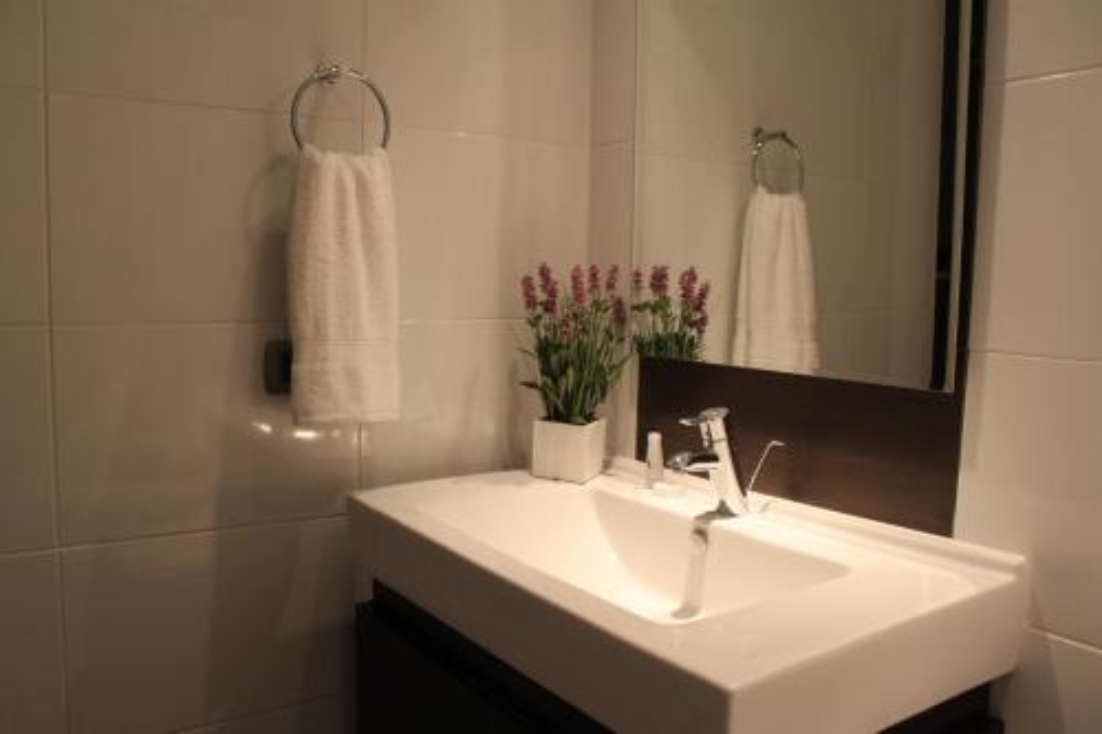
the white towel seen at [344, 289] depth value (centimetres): 185
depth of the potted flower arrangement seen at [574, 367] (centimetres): 202
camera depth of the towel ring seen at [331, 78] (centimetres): 190
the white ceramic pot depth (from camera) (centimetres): 202
